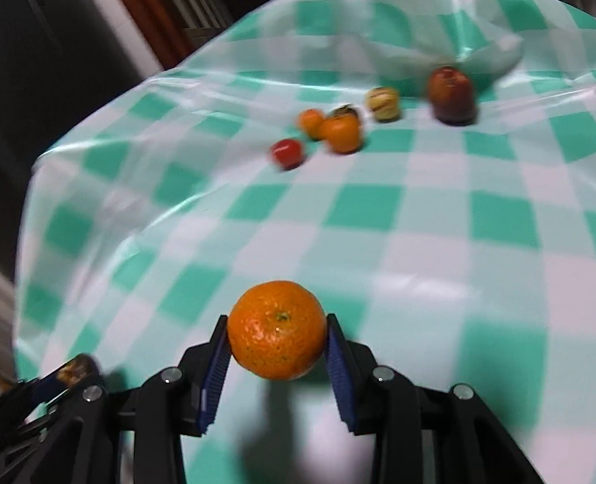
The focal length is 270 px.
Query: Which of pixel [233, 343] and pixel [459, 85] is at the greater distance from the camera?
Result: pixel [459, 85]
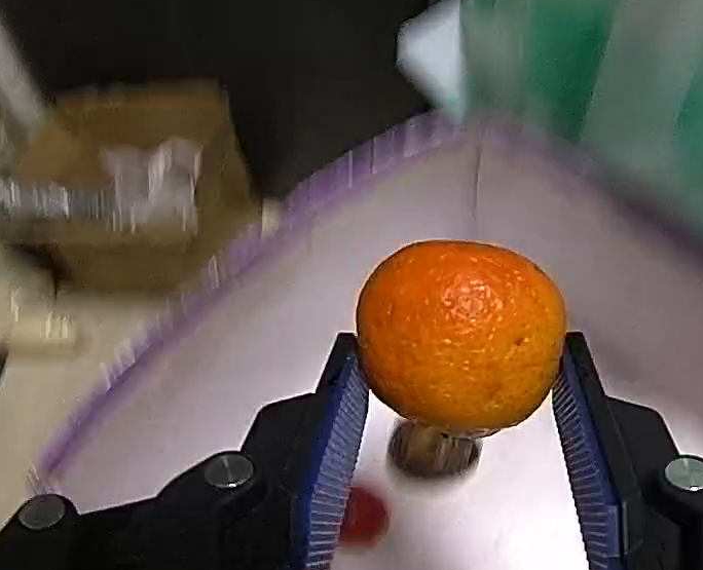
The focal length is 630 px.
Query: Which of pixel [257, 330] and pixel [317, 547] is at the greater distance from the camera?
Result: pixel [257, 330]
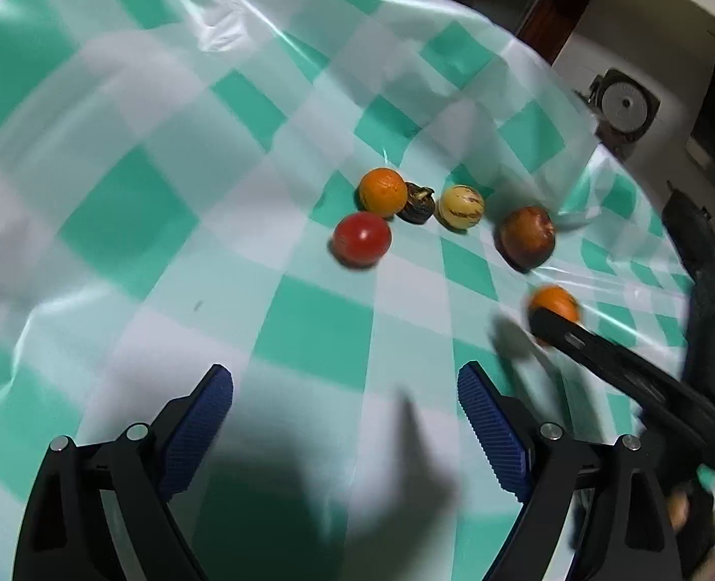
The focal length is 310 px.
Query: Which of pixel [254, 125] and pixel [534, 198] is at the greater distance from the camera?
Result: pixel [534, 198]
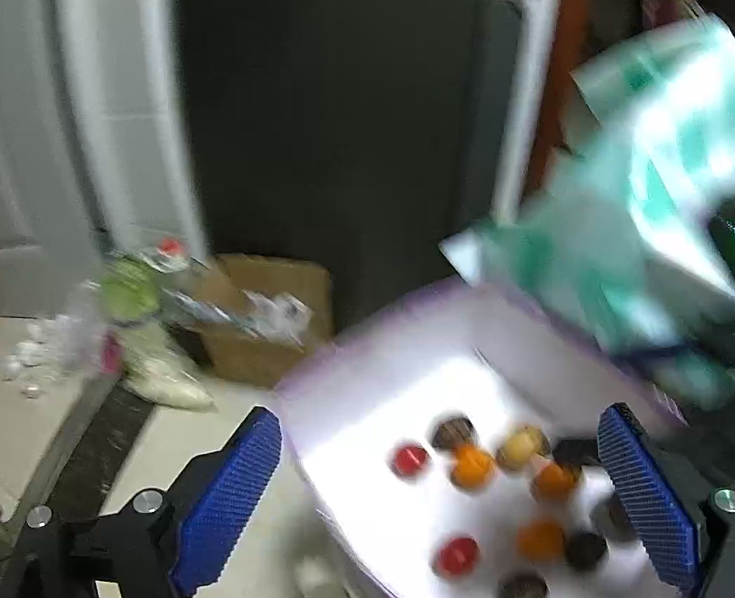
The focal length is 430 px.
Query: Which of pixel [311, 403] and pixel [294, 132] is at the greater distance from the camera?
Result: pixel [294, 132]
